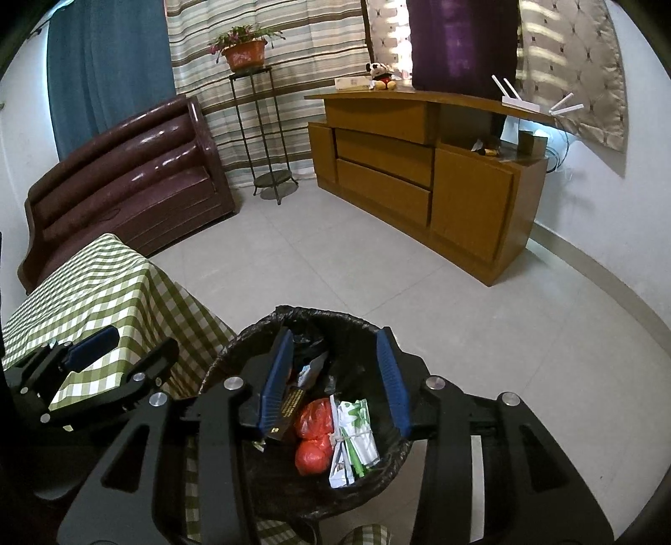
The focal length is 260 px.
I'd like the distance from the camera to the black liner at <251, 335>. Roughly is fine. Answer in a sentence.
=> I'd say 0.3 m.
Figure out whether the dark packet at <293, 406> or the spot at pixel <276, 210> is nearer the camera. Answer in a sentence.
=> It's the dark packet at <293, 406>.
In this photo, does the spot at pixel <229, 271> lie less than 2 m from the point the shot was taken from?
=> yes
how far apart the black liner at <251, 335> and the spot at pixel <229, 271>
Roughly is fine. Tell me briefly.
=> Around 1.0 m, point to point.
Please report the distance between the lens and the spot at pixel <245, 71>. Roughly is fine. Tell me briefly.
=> Maybe 1.2 m.
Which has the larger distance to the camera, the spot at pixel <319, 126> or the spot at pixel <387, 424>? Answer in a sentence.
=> The spot at pixel <319, 126> is the farther one.
